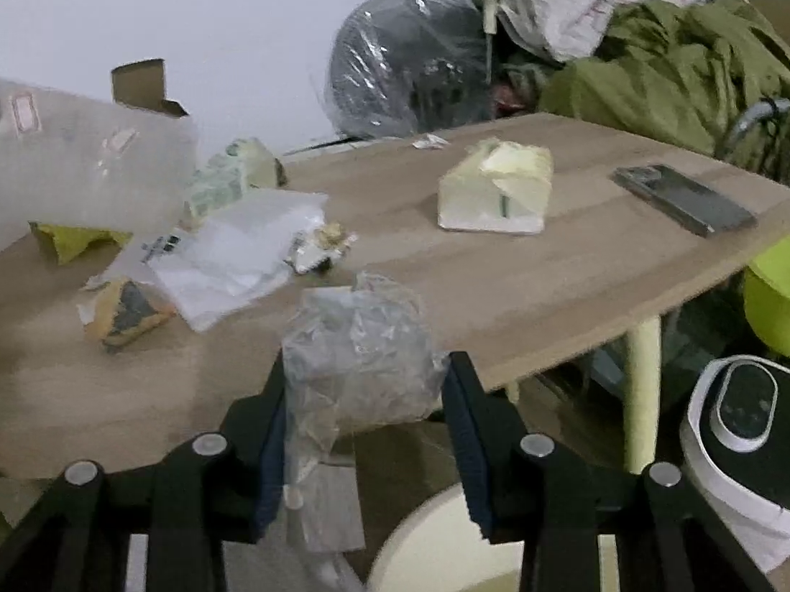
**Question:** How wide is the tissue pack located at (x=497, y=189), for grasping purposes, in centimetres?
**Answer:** 9.7 centimetres.

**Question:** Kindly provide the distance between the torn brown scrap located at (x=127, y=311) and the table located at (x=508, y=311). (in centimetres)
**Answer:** 25.9 centimetres.

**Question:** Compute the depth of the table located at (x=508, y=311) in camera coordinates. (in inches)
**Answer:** 10.6 inches.

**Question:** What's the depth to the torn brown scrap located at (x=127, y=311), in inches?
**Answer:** 10.8 inches.

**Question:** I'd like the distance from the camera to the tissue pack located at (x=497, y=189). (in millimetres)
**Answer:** 351 millimetres.

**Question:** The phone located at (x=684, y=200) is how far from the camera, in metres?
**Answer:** 0.338 metres.

